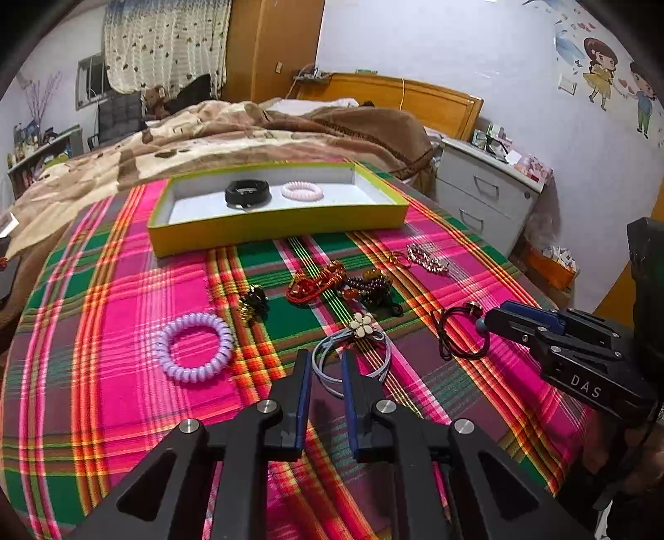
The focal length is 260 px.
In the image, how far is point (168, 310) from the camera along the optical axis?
6.49 inches

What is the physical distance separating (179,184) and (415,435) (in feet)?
1.221

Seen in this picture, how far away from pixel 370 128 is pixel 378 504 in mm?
1053

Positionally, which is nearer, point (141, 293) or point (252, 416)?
point (252, 416)

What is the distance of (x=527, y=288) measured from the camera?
0.830ft

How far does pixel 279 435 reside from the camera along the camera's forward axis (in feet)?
0.224

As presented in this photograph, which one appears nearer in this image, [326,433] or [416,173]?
[326,433]

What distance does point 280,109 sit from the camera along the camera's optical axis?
1352 millimetres

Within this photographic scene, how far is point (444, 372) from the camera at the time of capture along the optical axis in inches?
6.25

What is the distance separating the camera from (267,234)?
0.779 ft

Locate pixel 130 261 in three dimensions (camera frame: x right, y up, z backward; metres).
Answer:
(-0.197, 0.029, -0.196)

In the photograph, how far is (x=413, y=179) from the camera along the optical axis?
79.4cm

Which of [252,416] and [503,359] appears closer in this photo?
[252,416]

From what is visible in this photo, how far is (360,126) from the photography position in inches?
33.64

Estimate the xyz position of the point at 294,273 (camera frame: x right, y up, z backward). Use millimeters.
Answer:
(-29, 14, -212)

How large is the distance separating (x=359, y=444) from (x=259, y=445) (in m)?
0.029

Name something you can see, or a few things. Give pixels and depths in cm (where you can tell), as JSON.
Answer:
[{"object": "yellow box", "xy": [273, 226], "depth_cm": 23.3}, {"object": "pale pink coil tie", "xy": [302, 190]}, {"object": "black band", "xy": [247, 194]}, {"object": "white flower", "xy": [362, 325], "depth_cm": 16.4}, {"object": "black hair tie", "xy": [458, 332]}, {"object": "purple coil tie", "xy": [191, 347]}]

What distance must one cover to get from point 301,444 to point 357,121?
1.076 m
